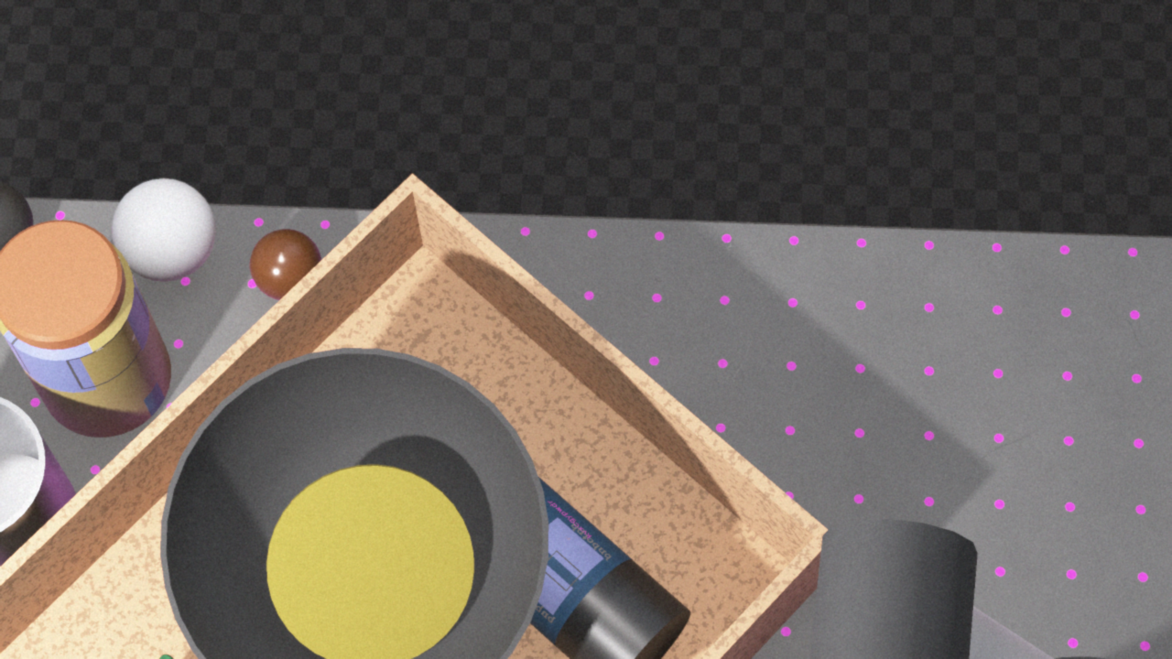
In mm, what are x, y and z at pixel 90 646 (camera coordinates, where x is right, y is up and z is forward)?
(-262, -168, 1423)

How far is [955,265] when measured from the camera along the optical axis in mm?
1497

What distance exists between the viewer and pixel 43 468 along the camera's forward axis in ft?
4.488

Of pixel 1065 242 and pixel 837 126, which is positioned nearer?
pixel 1065 242

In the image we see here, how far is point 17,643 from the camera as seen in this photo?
142.4 centimetres

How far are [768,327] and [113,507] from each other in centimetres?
36.9

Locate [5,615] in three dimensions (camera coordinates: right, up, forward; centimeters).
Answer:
(-30.0, -14.8, 139.3)

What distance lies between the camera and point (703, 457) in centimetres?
140.3

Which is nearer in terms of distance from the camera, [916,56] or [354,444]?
[354,444]

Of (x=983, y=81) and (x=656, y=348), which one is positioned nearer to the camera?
(x=656, y=348)

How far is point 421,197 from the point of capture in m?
1.437

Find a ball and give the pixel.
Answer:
(282, 261)

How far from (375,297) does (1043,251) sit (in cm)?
37.3

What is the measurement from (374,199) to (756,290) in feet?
3.174

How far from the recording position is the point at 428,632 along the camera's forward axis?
1363mm

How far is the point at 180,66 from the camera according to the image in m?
2.469

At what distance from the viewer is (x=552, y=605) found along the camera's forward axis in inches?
53.97

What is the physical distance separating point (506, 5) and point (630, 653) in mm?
1224
